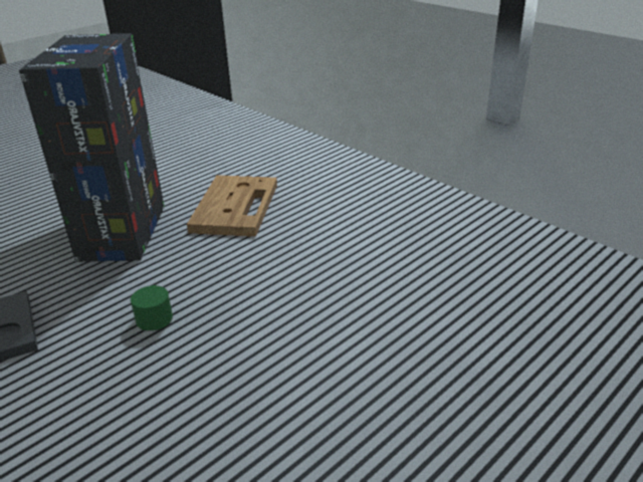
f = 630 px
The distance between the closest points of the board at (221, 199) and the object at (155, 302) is 14 cm.
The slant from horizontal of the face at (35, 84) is 90°.
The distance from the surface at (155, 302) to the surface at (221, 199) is 23 cm.
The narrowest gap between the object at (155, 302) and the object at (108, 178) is 9 cm.
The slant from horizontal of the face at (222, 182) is 0°.
